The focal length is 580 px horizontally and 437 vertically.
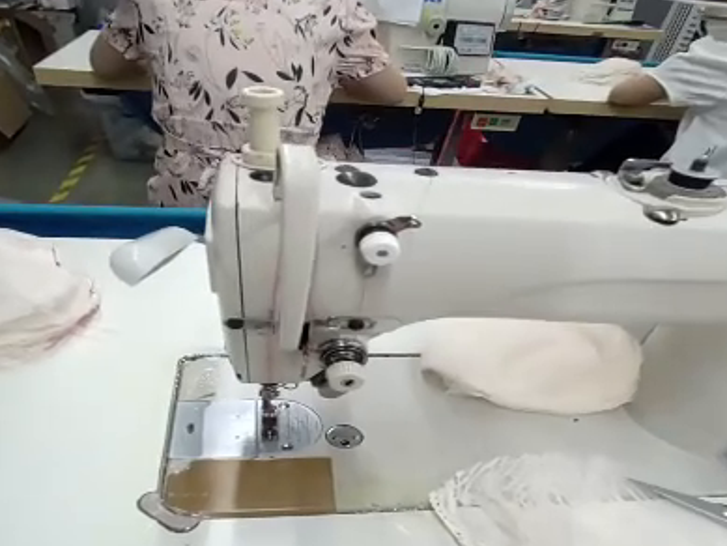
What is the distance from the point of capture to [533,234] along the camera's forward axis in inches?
10.21

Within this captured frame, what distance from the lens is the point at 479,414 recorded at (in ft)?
1.31

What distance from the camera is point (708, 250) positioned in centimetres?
27.1

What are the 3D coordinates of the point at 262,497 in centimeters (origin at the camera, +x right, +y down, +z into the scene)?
(-5.9, 17.4, 30.9)

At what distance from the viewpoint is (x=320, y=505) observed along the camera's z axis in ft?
1.01

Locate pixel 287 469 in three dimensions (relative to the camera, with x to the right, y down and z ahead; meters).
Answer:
(-0.047, 0.161, 0.334)

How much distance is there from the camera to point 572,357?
44.5cm

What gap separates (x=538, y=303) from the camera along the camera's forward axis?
0.29 meters

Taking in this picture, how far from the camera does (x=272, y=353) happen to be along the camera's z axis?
0.29 meters

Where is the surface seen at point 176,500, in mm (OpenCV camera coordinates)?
(-108, 173, 302)

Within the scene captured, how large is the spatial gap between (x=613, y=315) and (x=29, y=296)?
0.38 metres

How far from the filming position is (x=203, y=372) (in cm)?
41.8

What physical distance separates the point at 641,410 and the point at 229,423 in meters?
0.29

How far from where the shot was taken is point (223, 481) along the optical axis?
0.32 m
